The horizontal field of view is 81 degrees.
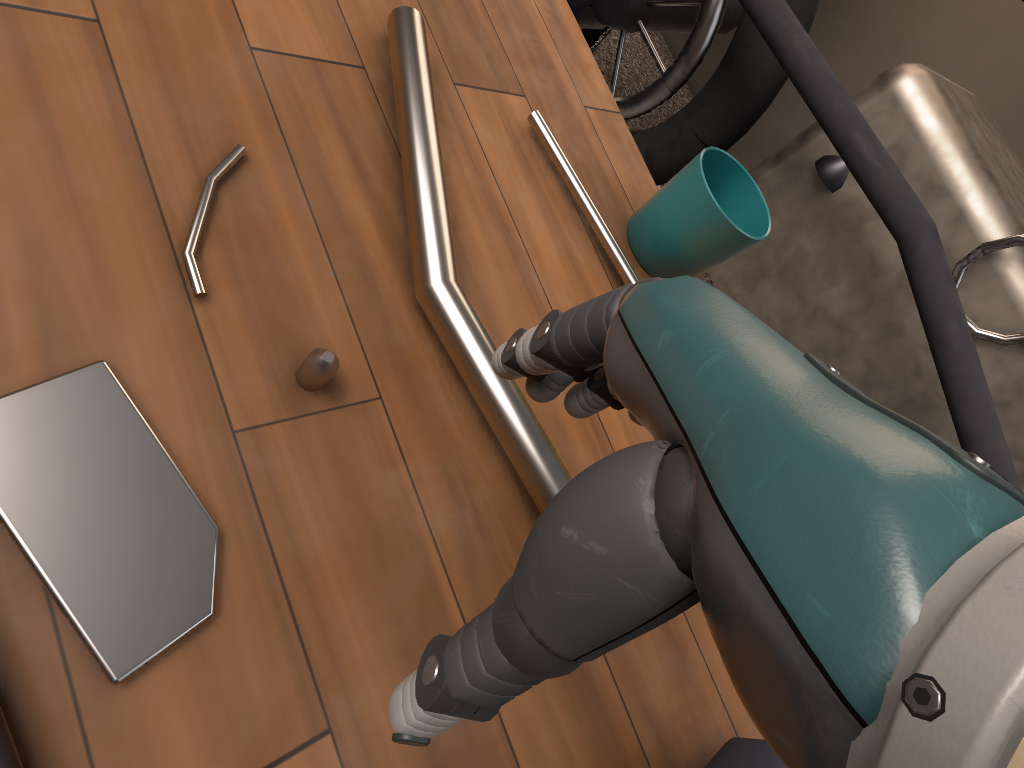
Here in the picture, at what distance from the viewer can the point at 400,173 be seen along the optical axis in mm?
407

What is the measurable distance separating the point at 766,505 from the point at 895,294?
1.372 metres

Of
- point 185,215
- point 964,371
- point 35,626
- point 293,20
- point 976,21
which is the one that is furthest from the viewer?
point 976,21

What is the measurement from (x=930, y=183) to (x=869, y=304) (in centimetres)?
24.9

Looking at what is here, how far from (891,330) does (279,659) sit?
1333 millimetres

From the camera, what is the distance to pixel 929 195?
1139mm

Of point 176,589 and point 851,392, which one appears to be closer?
point 851,392

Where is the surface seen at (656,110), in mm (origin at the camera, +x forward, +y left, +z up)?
(2392, -581, 1099)

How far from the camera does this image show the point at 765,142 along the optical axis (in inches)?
97.01

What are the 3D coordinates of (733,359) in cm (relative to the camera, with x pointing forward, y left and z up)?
(10.2, -3.8, 0.4)

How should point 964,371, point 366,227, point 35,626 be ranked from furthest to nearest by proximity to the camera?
point 964,371 → point 366,227 → point 35,626

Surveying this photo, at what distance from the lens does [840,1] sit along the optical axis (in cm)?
217.7

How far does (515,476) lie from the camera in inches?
14.50

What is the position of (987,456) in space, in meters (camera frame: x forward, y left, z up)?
(0.926, -0.740, -0.113)

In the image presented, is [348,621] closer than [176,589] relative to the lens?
No

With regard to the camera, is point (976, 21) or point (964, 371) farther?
point (976, 21)

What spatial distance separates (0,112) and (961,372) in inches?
45.78

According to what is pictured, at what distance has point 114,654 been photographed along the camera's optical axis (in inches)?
8.81

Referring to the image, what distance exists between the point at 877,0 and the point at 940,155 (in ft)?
4.681

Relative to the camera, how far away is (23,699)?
0.209 m

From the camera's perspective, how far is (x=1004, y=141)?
4.561 ft

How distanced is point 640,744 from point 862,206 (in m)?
1.232

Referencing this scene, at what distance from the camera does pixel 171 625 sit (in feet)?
0.778
